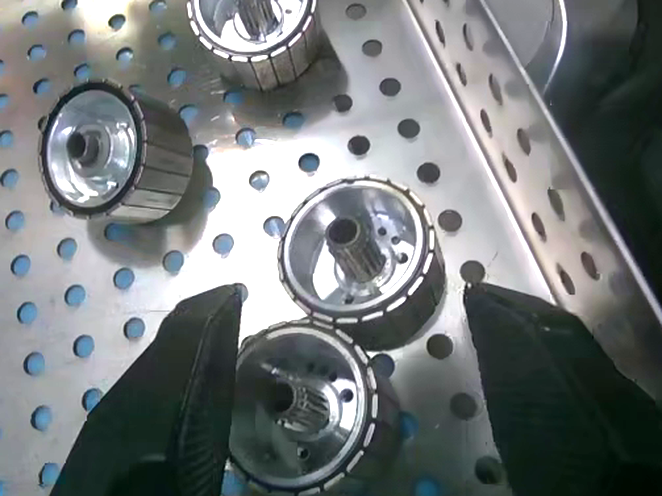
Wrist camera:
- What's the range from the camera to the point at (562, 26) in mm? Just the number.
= 251
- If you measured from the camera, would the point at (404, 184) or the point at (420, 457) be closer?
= point at (420, 457)
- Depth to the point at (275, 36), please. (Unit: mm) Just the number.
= 142
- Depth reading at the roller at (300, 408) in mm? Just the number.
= 110
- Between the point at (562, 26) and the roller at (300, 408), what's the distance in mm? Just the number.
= 230
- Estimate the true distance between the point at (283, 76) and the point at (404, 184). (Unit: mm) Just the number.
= 48
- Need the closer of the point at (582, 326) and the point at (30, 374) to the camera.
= point at (582, 326)
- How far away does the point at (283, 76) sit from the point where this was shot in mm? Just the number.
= 151
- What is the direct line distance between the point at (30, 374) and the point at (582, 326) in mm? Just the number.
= 136
